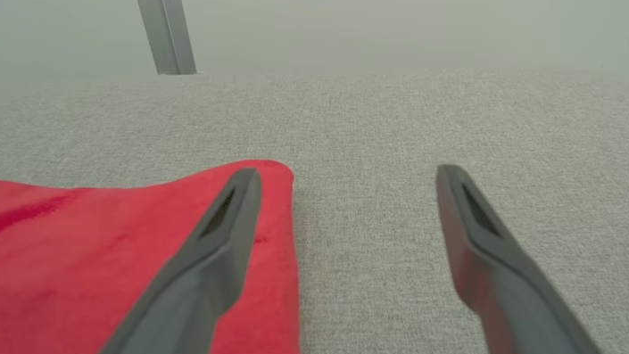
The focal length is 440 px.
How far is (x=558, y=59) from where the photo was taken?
0.738 m

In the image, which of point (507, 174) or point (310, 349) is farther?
point (507, 174)

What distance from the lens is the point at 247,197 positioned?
0.099m

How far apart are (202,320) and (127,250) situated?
0.510 ft

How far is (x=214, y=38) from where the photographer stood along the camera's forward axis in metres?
0.758

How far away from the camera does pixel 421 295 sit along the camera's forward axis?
0.749 ft

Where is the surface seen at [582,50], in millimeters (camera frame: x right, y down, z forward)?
(461, -217, 725)

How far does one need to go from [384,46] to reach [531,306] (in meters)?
0.723

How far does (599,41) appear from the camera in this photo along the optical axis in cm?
71.4

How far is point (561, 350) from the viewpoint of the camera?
6.4 centimetres

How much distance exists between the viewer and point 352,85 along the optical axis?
1.440ft

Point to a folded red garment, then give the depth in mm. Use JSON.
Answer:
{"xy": [29, 308], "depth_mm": 190}

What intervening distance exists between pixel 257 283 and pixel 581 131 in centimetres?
29.4

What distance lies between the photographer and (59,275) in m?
0.202

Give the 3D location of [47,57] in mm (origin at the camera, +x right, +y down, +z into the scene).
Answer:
(-482, -216, 793)

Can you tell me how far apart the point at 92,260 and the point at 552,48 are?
77.2 cm

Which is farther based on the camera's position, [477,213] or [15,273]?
[15,273]
